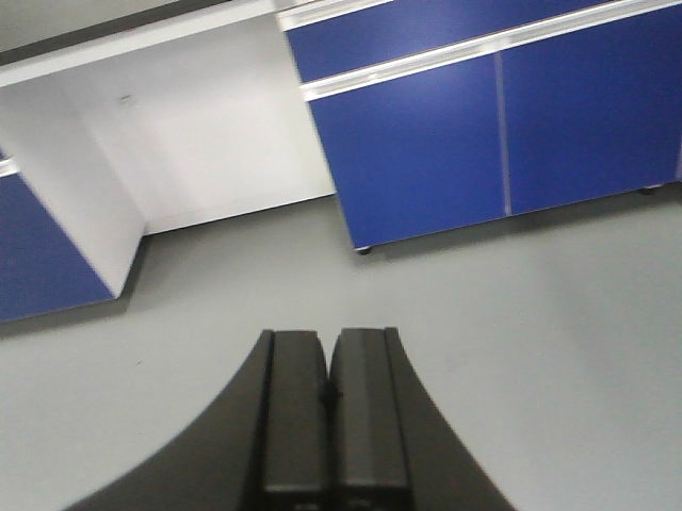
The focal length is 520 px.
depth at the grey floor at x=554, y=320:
1077 mm.
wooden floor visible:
No.
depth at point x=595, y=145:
1168 mm.
